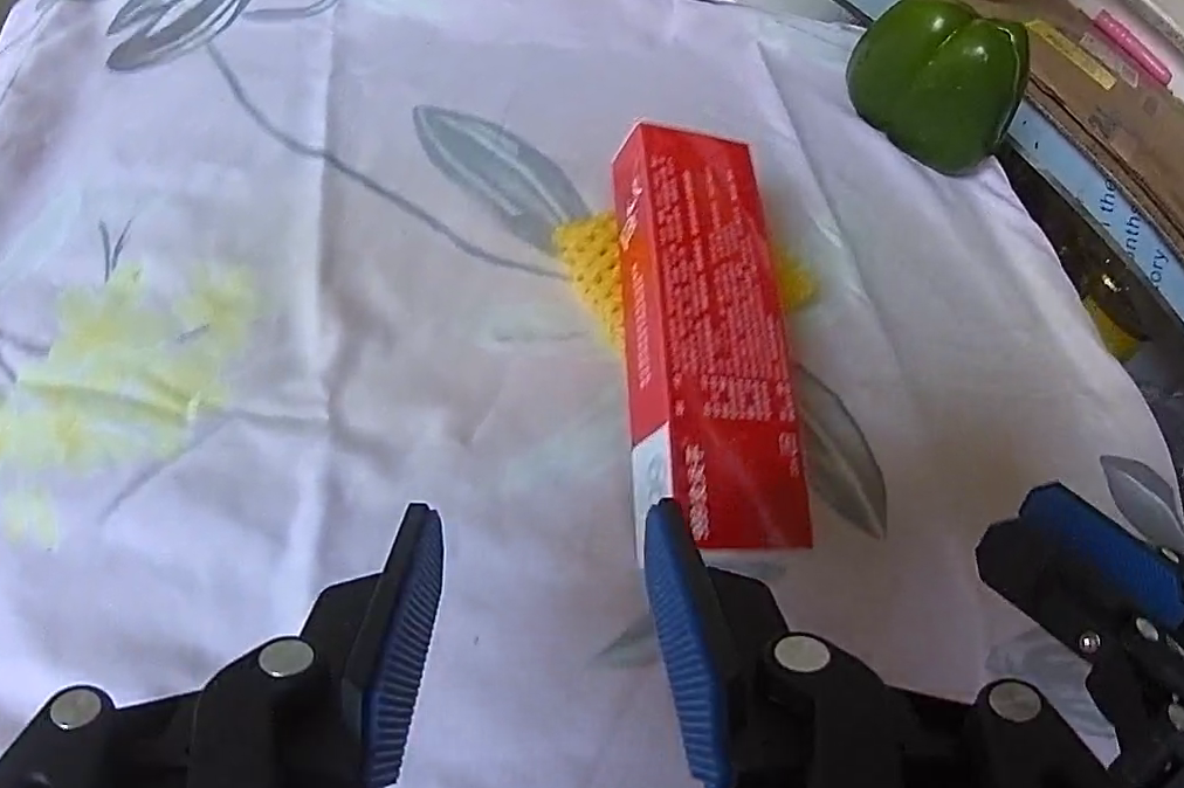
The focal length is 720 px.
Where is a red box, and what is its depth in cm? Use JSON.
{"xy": [706, 337], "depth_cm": 19.2}
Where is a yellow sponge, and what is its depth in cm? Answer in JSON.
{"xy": [589, 242], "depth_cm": 23.4}
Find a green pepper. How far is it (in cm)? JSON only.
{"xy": [934, 74], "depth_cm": 29.2}
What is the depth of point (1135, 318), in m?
0.570
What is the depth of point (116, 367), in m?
0.180
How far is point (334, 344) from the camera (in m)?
0.202
